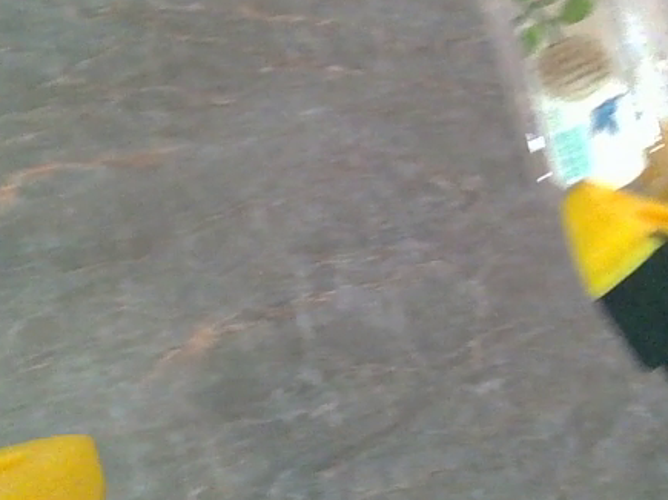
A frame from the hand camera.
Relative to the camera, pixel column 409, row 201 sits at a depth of 423 millimetres.
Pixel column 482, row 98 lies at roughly 502 millimetres from the camera.
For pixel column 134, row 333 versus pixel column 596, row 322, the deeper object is pixel column 596, row 322.
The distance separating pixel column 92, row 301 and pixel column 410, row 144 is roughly 244 millimetres.
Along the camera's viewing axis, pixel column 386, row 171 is 419 millimetres out.
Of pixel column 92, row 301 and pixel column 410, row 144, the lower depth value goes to pixel column 92, row 301.
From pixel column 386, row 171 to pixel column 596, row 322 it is 236 millimetres.
